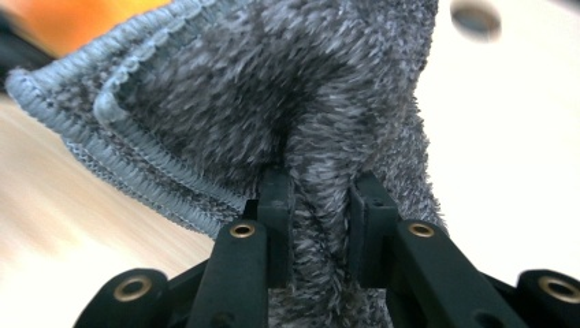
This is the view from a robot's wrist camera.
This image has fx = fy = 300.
which one closer to camera, pixel (88, 58) or pixel (70, 268)?
pixel (88, 58)
distance from the grey knit sock near (274, 103) to pixel (90, 119), in m? Number only.
0.046
Distance of the grey knit sock near (274, 103) from the lens, in m? Number only.
0.085
Report the depth value at pixel (323, 112). In m, please. Number only.
0.085
What's the camera depth reading for pixel (90, 119), in m? Number only.
0.070
From where this photo was taken, how far away is pixel (127, 138), in m? Number only.
0.073
